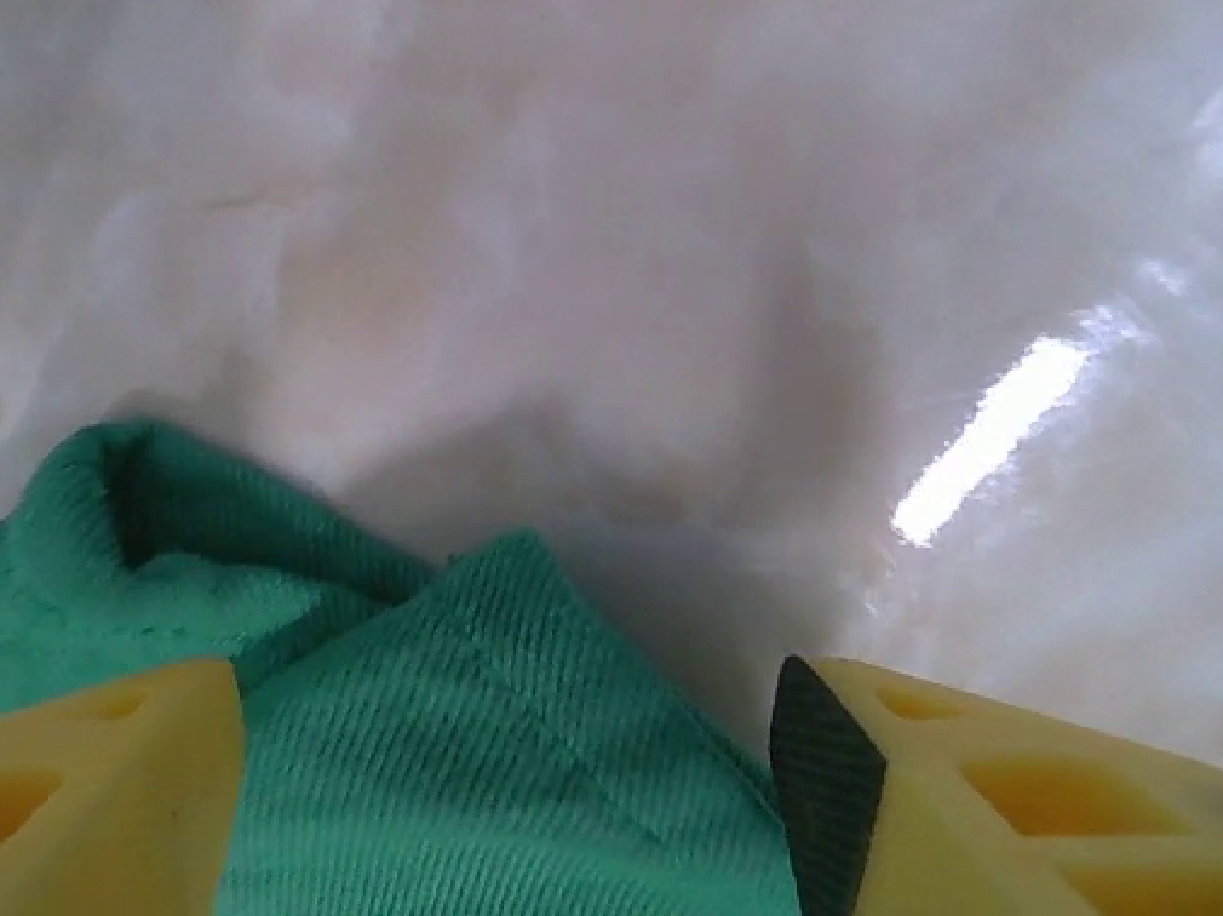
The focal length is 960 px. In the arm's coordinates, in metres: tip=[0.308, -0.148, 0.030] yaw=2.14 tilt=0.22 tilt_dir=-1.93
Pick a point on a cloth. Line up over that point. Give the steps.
Cloth: pixel (437, 750)
Where the gripper would land: (524, 656)
Offset right in the picture ≈ -0.009 m
Offset up in the picture ≈ -0.010 m
Picture right, in the arm's axes = (cos(yaw), sin(yaw)) = (cos(2.14), sin(2.14)) = (-0.539, 0.842)
Picture up, in the arm's axes = (-sin(yaw), cos(yaw)) = (-0.842, -0.539)
Move = offset right × picture right + offset up × picture up = -0.009 × (-0.539, 0.842) + (-0.010) × (-0.842, -0.539) = (0.013, -0.002) m
New position = tip + move = (0.308, -0.148) + (0.013, -0.002) = (0.321, -0.150) m
Length of the move = √(0.013² + (-0.002)²) = 0.013 m
Lined up before moving (within 0.02 m)? 0.013 < 0.02, so yes
